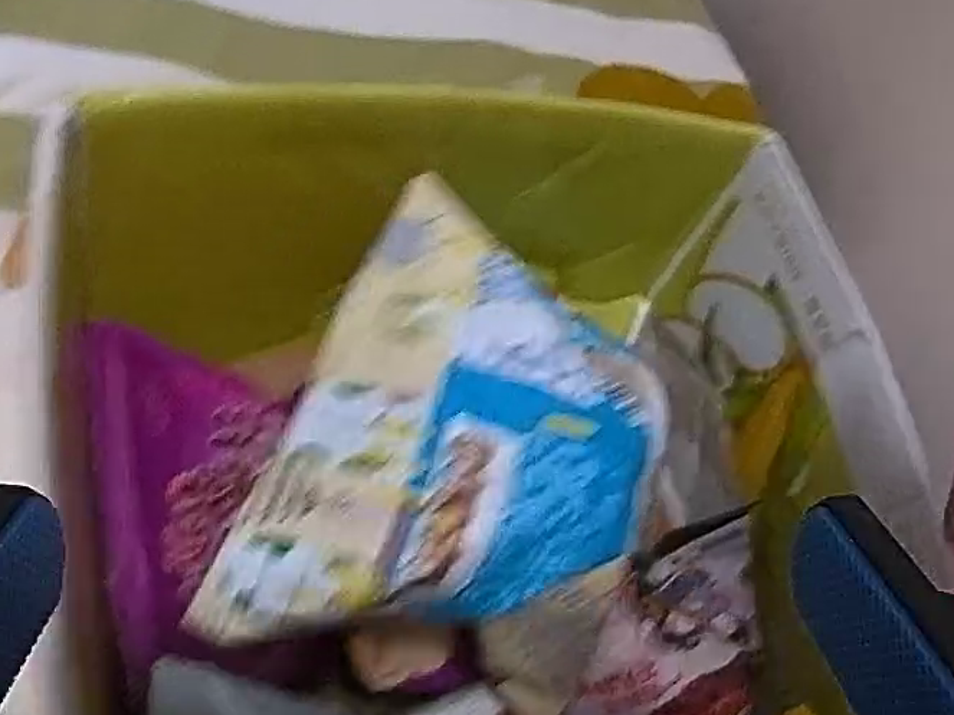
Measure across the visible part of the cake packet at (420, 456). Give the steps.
True size ≈ 8.1 cm
Edge pixels: (301, 398), (623, 556)
Apparent size = √((623 − 301)² + (556 − 398)²) = 359 px
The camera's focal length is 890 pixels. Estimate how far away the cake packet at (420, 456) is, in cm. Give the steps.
Distance = focal length × true size / apparent size = 890 × 8.1 / 359 = 20.1 cm
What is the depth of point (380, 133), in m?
0.278
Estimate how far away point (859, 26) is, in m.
0.954
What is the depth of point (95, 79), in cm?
60.3
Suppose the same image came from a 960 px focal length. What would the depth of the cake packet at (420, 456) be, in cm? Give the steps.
Distance = focal length × true size / apparent size = 960 × 8.1 / 359 = 21.7 cm
